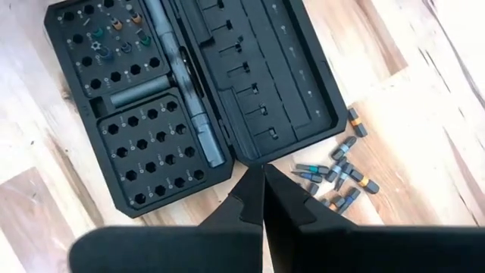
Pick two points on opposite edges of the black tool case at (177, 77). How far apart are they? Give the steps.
Actual size ≈ 18.4 cm
Opposite edges: (81, 116), (311, 25)
Apparent size = √((311 - 81)² + (116 - 25)²) = 247 px
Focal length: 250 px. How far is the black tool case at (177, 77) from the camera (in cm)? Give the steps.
Distance = focal length · actual size / apparent size = 250 · 18.4 / 247 = 18.6 cm
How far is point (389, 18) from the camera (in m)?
0.209
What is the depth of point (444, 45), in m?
0.210
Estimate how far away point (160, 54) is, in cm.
18.3
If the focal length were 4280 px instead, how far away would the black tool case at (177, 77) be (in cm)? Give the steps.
Distance = focal length · actual size / apparent size = 4280 · 18.4 / 247 = 318.8 cm
